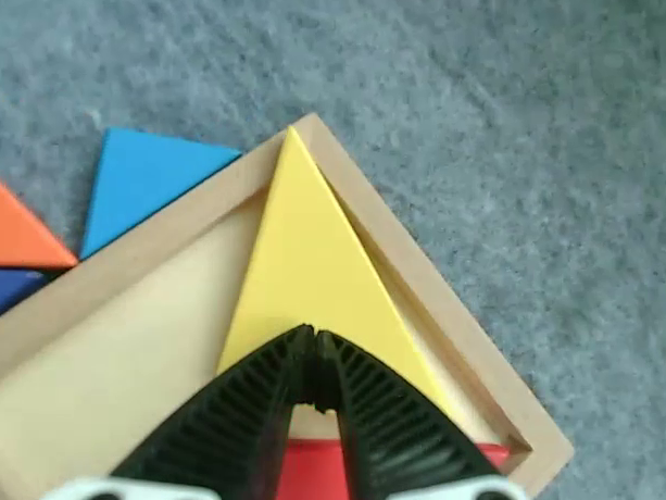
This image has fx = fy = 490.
Q1. distance from camera to point (502, 62)?
A1. roughly 161mm

Q2. Is point (461, 151) further back in the scene than point (321, 360)?
A2. yes

Q3. How far does the camera sit from the yellow triangle @ (314, 249)?
A3. roughly 124mm

